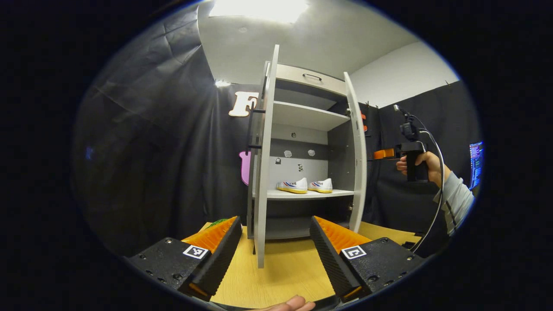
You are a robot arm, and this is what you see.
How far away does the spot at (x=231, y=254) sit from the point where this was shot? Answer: The distance from the camera to the spot at (x=231, y=254) is 9.6 cm.
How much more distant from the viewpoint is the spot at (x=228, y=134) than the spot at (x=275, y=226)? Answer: The difference in camera distance, the spot at (x=228, y=134) minus the spot at (x=275, y=226), is 46.0 cm.
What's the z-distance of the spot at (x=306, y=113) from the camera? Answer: Seen from the camera, the spot at (x=306, y=113) lies at a depth of 66.4 cm.
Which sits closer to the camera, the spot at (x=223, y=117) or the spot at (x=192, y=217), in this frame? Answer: Of the spot at (x=223, y=117) and the spot at (x=192, y=217), nearest the camera position is the spot at (x=192, y=217).
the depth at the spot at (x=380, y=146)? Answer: The estimated depth of the spot at (x=380, y=146) from the camera is 109.1 cm.
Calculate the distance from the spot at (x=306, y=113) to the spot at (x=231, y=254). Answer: In the real scene, the spot at (x=306, y=113) and the spot at (x=231, y=254) are separated by 70.2 cm, point to point.
